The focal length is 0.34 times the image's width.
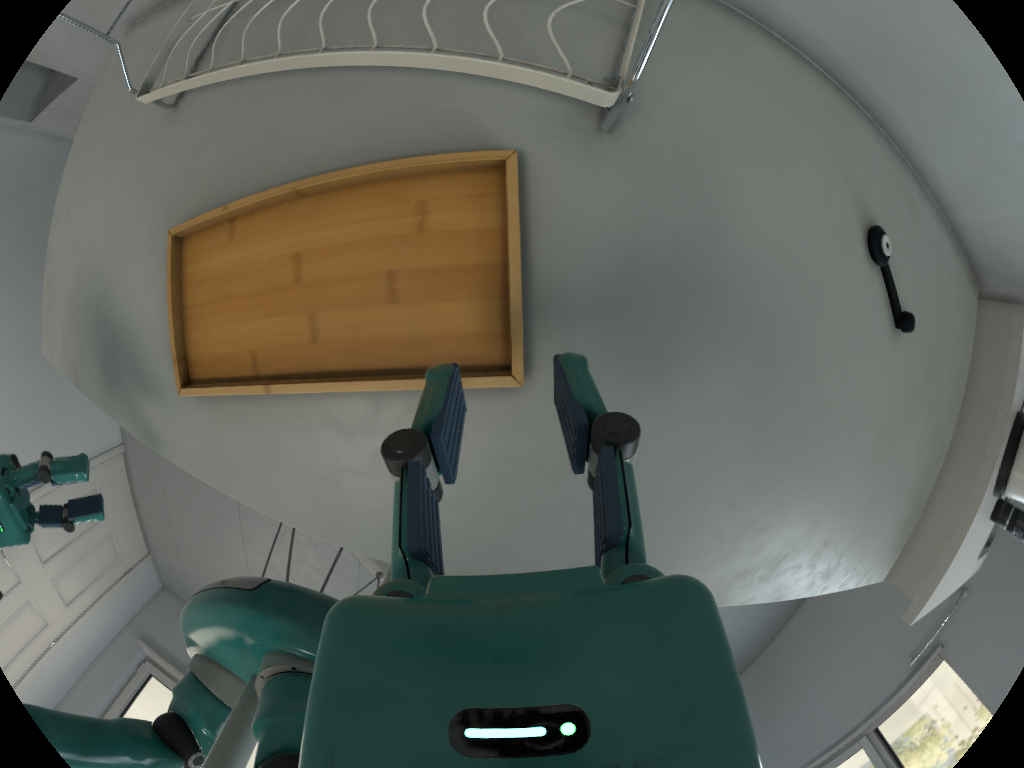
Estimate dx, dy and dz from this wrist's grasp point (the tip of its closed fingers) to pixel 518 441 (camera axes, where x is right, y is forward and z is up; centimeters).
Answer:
(0.5, 9.1, -3.0)

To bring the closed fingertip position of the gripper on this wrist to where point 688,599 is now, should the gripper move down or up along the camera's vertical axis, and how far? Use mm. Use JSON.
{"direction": "down", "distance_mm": 27}

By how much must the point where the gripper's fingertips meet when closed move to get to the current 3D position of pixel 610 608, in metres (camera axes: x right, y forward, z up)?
(0.017, -0.090, -0.028)

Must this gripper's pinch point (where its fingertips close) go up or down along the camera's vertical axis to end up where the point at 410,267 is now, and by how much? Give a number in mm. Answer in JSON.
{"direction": "up", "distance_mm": 77}

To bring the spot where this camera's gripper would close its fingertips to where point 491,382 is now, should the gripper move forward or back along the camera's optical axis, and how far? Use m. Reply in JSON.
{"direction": "forward", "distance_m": 0.065}

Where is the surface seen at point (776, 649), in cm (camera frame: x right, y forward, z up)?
(174.3, 137.6, -175.0)

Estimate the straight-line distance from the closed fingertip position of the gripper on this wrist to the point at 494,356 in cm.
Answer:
7.9

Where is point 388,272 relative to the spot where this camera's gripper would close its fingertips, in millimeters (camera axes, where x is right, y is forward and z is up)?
(-74, 62, 75)

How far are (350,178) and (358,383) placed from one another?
0.419ft

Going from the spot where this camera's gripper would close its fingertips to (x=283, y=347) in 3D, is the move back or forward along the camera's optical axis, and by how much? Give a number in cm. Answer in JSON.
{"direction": "forward", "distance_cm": 7.0}

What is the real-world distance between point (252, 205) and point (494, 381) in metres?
0.210

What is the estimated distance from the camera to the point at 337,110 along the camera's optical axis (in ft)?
0.571

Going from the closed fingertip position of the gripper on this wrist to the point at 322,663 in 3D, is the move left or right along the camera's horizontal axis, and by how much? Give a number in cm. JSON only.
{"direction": "left", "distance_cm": 2.9}

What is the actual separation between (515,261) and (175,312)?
0.899 ft

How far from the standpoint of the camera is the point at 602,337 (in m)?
0.214

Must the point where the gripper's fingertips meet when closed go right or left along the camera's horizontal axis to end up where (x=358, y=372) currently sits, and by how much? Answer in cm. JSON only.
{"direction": "left", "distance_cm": 9.7}

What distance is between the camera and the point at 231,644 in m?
0.276

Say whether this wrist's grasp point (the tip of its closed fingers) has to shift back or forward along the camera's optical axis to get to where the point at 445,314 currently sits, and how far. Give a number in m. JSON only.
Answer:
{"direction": "forward", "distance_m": 0.069}

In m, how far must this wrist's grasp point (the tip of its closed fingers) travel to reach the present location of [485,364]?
0.080

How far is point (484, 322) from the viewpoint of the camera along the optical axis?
8.13 inches
